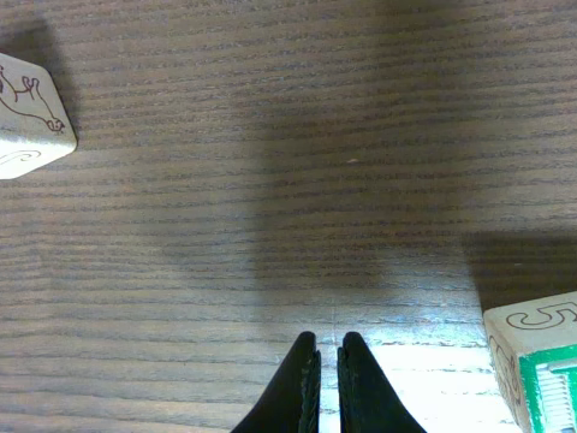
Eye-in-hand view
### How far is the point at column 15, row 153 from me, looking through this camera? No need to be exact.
12 centimetres

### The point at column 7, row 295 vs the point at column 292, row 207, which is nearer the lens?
the point at column 292, row 207

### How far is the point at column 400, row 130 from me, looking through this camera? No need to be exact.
11 centimetres

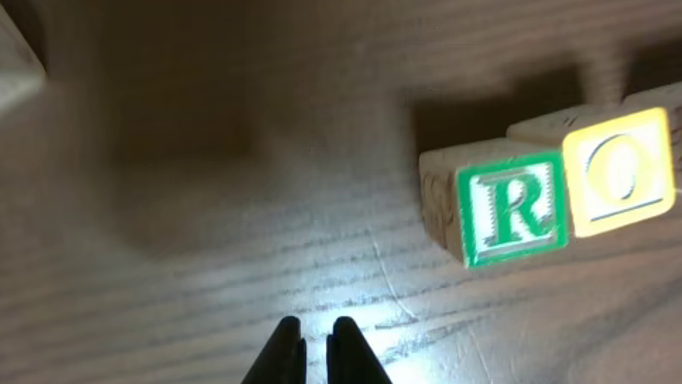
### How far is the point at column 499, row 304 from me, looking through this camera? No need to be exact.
16 centimetres

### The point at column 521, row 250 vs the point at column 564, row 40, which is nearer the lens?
the point at column 521, row 250

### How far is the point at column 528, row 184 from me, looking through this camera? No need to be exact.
12 centimetres

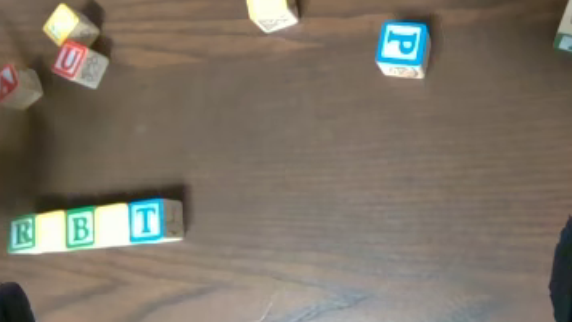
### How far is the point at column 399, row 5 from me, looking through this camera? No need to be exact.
37 centimetres

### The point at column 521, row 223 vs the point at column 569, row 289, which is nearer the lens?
the point at column 569, row 289

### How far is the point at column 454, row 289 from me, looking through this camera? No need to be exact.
34 centimetres

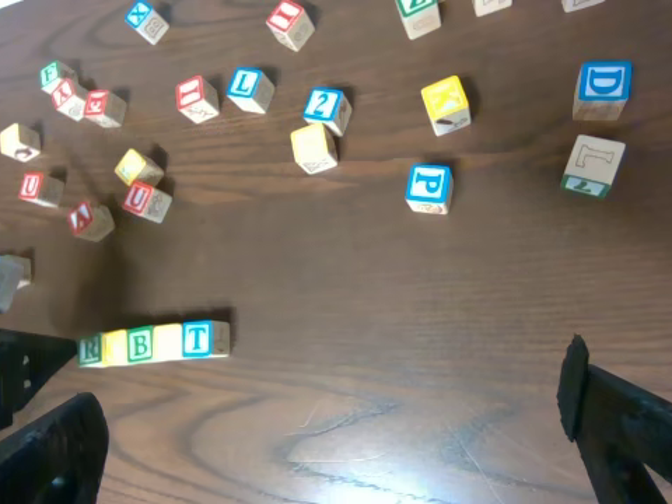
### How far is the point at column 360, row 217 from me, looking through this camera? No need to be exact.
39 centimetres

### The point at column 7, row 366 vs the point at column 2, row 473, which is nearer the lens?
the point at column 2, row 473

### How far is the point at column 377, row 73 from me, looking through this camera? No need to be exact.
42 centimetres

